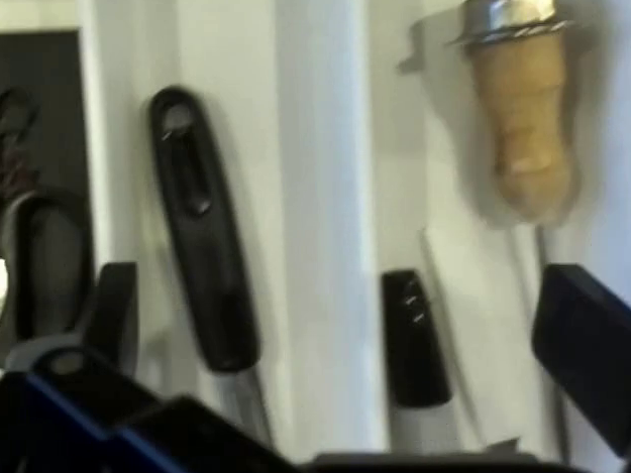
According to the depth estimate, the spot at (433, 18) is 0.28m from the camera.
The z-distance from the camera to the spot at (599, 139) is 0.28m.
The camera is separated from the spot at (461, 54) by 0.28m.
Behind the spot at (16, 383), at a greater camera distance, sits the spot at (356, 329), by 0.15m.
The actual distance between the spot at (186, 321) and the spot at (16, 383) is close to 0.17m.
